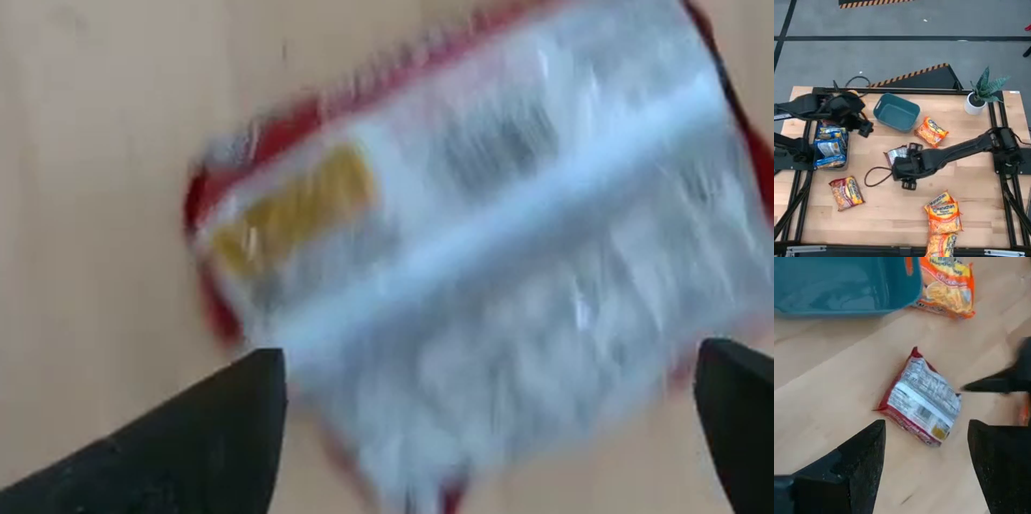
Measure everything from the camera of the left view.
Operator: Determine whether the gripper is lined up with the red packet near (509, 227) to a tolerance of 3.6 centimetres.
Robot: yes
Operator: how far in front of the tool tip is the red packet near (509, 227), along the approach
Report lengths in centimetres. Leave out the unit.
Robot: 4.4
